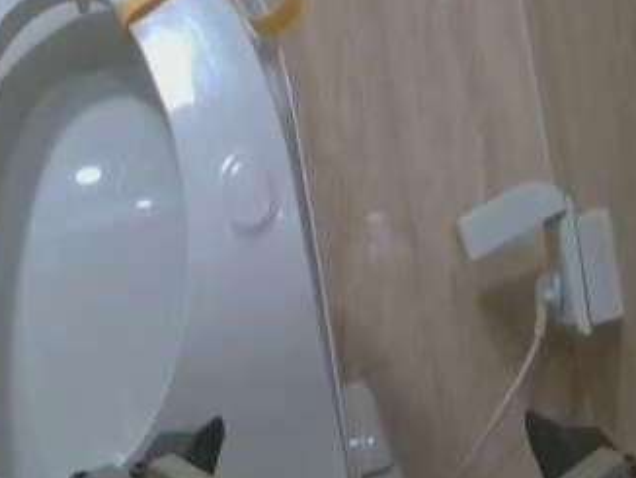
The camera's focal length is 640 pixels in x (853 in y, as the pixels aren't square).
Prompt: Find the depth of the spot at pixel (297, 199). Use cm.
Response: I'd estimate 42.9 cm.

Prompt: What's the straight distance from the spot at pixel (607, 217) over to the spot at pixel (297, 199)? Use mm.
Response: Looks like 378 mm.

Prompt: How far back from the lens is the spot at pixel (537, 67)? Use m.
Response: Roughly 0.787 m.

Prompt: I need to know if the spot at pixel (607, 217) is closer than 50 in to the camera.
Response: yes

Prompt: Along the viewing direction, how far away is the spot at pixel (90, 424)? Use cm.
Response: Approximately 50.4 cm.

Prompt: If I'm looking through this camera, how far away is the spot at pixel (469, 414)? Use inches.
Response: Close to 29.8 in.

